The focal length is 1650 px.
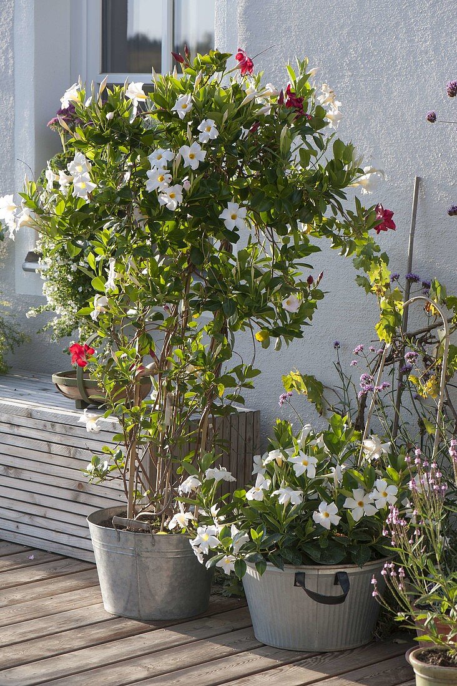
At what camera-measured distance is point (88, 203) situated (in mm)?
4939

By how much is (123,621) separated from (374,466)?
38.9 inches

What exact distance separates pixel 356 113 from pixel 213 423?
4.32ft

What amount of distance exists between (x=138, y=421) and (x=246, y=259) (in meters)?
0.75

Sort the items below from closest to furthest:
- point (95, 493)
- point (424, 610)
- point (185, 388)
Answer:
point (424, 610) → point (185, 388) → point (95, 493)

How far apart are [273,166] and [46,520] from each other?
7.73 feet

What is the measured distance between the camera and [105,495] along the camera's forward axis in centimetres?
633

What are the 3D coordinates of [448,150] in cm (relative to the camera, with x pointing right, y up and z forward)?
(77, 68, 580)

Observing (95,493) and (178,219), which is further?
(95,493)

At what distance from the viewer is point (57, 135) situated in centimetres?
837

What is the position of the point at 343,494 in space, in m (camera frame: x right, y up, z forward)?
(0.35, -0.46, 5.05)

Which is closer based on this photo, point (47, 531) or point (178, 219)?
point (178, 219)

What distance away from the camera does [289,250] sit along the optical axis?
5064 millimetres

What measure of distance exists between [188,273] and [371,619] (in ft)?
4.05

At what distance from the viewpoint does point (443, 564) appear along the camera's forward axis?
4885 mm

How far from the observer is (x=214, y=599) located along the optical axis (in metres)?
5.95

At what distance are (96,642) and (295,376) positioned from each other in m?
1.51

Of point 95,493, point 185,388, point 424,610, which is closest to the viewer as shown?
point 424,610

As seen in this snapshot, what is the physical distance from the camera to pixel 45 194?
199 inches

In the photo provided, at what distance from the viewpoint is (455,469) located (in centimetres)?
456

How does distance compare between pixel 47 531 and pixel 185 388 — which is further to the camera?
pixel 47 531

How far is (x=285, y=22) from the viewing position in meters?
6.50

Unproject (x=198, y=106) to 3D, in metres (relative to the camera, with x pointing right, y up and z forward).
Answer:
(-0.09, 0.69, 4.80)
